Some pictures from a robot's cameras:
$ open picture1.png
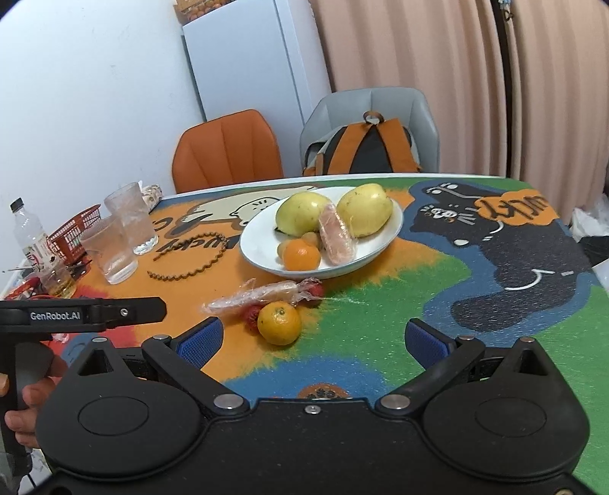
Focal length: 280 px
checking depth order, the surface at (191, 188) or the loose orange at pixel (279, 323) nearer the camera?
loose orange at pixel (279, 323)

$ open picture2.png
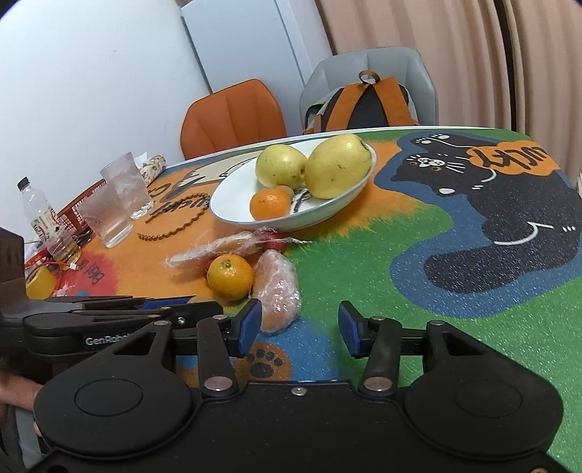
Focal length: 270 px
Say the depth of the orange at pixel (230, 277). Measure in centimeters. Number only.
21.4

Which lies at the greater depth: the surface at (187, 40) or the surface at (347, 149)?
surface at (187, 40)

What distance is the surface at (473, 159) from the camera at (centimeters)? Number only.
30.2

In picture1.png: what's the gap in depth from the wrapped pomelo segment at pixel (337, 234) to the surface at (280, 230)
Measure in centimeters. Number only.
7.3

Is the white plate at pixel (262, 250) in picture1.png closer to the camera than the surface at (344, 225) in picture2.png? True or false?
False

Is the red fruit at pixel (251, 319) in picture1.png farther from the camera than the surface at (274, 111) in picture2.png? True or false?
False

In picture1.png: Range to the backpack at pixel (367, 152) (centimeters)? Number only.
77.8

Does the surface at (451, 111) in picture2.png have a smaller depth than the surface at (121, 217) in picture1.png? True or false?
False

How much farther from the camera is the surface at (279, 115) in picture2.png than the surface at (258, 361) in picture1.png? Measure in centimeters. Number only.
78.9

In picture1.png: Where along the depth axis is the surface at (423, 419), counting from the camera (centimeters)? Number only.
4.9

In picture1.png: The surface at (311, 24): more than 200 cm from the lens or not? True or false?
False

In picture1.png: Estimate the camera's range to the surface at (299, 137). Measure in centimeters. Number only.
116.4

